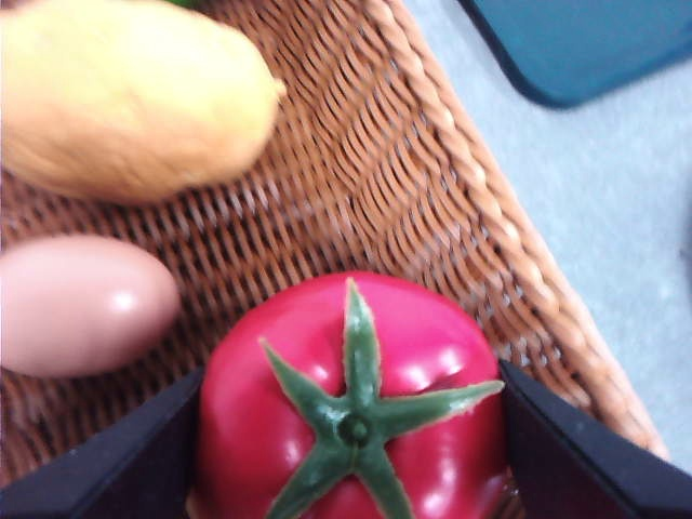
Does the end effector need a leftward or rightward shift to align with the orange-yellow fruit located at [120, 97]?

left

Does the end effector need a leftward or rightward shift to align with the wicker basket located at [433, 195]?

right

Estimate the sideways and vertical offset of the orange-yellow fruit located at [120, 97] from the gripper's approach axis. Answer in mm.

left by 68 / up by 65

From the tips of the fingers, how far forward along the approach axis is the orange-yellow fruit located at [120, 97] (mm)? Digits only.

45

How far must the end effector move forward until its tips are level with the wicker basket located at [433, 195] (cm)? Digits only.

5.5

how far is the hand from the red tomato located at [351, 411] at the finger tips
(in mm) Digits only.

18

